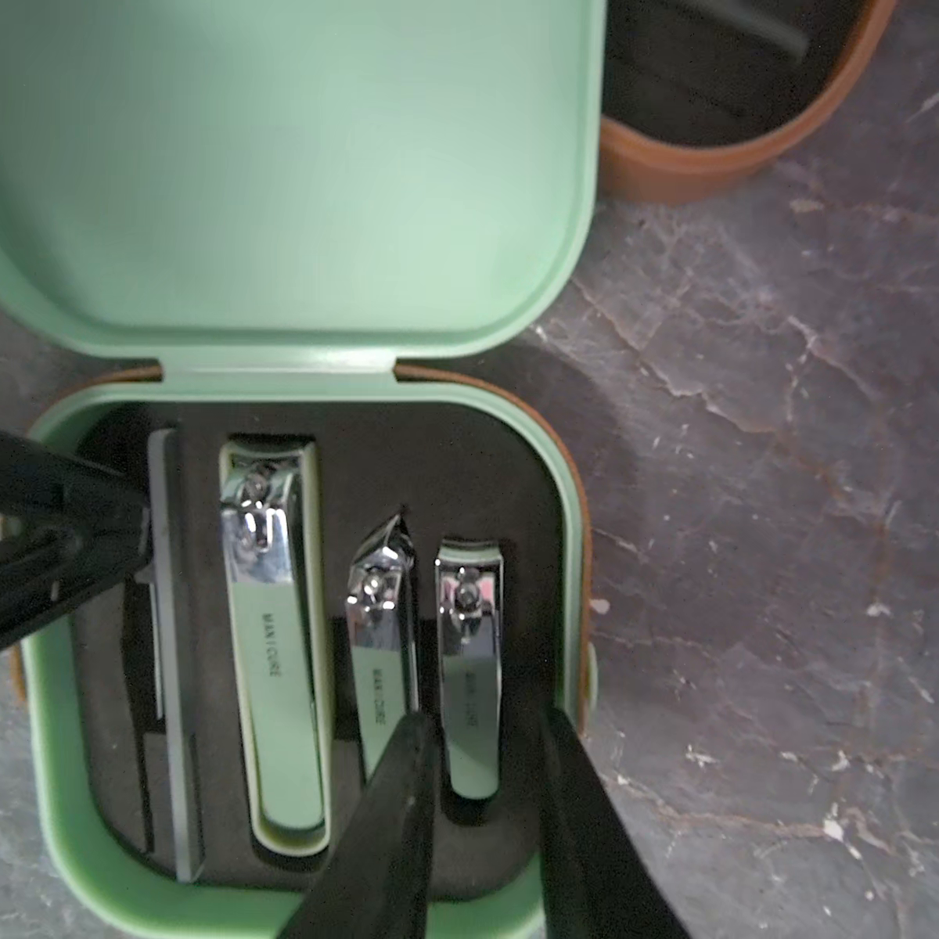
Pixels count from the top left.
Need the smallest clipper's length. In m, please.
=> approximately 0.05 metres
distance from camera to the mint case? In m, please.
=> approximately 0.11 metres
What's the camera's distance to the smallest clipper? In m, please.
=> approximately 0.10 metres
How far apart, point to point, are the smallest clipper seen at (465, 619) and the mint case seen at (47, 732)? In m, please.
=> approximately 0.09 metres
